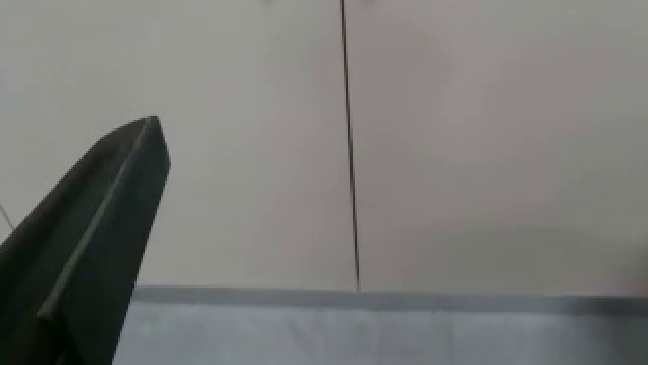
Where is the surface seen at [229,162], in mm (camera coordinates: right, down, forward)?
(-100, -22, 712)

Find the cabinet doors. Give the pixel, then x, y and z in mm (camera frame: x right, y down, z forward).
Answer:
(534, 33), at (184, -130, 566)

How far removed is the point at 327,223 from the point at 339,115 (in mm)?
163

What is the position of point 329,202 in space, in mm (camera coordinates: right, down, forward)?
(6, 22, 749)

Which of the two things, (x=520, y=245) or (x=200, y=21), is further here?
(x=520, y=245)

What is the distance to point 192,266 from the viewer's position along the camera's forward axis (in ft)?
2.792

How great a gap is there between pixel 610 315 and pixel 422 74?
54.3cm

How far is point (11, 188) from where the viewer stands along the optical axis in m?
0.770

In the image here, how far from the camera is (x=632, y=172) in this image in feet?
2.208

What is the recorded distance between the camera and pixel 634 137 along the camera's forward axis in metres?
0.639

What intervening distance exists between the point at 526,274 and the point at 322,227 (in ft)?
0.856

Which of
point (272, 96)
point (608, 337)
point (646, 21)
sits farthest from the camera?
point (608, 337)

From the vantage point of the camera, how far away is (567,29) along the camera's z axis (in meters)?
0.560

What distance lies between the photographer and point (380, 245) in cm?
79.7

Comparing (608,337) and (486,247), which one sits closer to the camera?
(486,247)

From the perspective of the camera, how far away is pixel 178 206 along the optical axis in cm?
77.0

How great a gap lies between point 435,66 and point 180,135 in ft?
0.881

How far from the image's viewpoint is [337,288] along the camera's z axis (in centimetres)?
85.9
